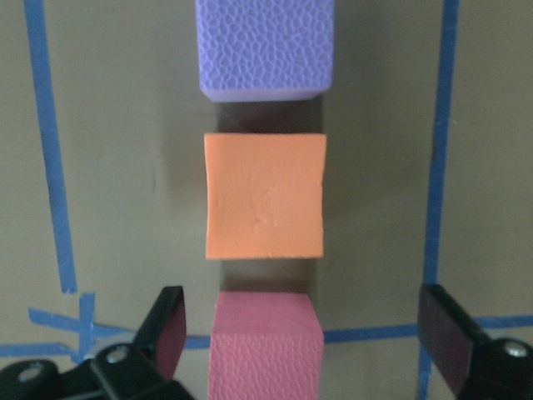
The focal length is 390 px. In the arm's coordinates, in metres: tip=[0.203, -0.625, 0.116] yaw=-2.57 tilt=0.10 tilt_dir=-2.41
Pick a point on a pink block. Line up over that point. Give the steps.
Pink block: at (267, 337)
Where the gripper would land: (289, 259)
Gap right in the image ~ -0.012 m
Gap up in the image ~ -0.041 m
Image right, in the arm's axes = (cos(yaw), sin(yaw)) = (cos(-2.57), sin(-2.57)) = (-0.841, -0.541)
Image up, in the arm's axes = (-sin(yaw), cos(yaw)) = (0.541, -0.841)
Move = gap right * image right + gap up * image up = -0.012 * (-0.841, -0.541) + (-0.041) * (0.541, -0.841) = (-0.012, 0.041) m
Goal = tip + move = (0.203, -0.625) + (-0.012, 0.041) = (0.191, -0.584) m
Distance to move = sqrt((-0.012)**2 + 0.041**2) = 0.043 m
Lined up to begin with (within 0.02 m)? 0.043 >= 0.02, so no
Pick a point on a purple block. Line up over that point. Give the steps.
Purple block: at (265, 50)
Where the gripper would land: (289, 259)
Gap right in the image ~ -0.011 m
Gap up in the image ~ 0.100 m
Image right, in the arm's axes = (cos(yaw), sin(yaw)) = (cos(-2.57), sin(-2.57)) = (-0.841, -0.541)
Image up, in the arm's axes = (-sin(yaw), cos(yaw)) = (0.541, -0.841)
Move = gap right * image right + gap up * image up = -0.011 * (-0.841, -0.541) + 0.100 * (0.541, -0.841) = (0.063, -0.078) m
Goal = tip + move = (0.203, -0.625) + (0.063, -0.078) = (0.266, -0.703) m
Distance to move = sqrt(0.063**2 + (-0.078)**2) = 0.100 m
Lined up to begin with (within 0.02 m)? 0.100 >= 0.02, so no
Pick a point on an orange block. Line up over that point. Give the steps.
Orange block: at (263, 177)
Where the gripper would land: (289, 259)
Gap right in the image ~ -0.012 m
Gap up in the image ~ 0.043 m
Image right, in the arm's axes = (cos(yaw), sin(yaw)) = (cos(-2.57), sin(-2.57)) = (-0.841, -0.541)
Image up, in the arm's axes = (-sin(yaw), cos(yaw)) = (0.541, -0.841)
Move = gap right * image right + gap up * image up = -0.012 * (-0.841, -0.541) + 0.043 * (0.541, -0.841) = (0.033, -0.030) m
Goal = tip + move = (0.203, -0.625) + (0.033, -0.030) = (0.236, -0.655) m
Distance to move = sqrt(0.033**2 + (-0.030)**2) = 0.045 m
Lined up to begin with (within 0.02 m)? 0.045 >= 0.02, so no
